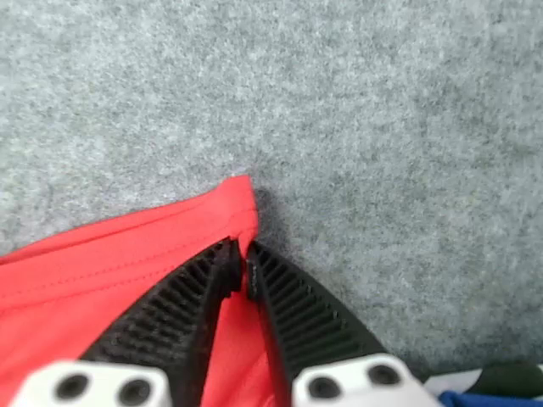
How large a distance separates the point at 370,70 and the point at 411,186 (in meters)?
0.042

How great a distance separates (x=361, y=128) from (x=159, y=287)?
8.2 centimetres

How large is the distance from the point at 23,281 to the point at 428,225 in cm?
14.0

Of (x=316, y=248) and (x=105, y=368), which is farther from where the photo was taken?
(x=316, y=248)

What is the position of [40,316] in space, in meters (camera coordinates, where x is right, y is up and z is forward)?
(-0.077, -0.040, 0.132)

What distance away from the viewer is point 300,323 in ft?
0.310

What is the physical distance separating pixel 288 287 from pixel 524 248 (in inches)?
3.39

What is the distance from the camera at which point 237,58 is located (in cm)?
13.1

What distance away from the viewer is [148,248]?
130 mm

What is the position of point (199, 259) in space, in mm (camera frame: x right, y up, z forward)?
(-20, -18, 115)

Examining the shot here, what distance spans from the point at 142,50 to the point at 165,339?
0.314 ft

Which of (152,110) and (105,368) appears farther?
(152,110)

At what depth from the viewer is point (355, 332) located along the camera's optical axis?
0.291 ft

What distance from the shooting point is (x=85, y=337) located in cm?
13.0

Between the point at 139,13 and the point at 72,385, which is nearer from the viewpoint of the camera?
the point at 72,385

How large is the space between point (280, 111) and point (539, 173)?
0.292 ft

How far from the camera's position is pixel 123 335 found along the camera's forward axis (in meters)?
0.086

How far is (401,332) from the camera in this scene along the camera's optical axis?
136mm

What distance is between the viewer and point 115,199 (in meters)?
0.136

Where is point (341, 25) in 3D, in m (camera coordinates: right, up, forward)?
(0.025, 0.058, 0.128)

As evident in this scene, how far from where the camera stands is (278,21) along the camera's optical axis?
129 millimetres
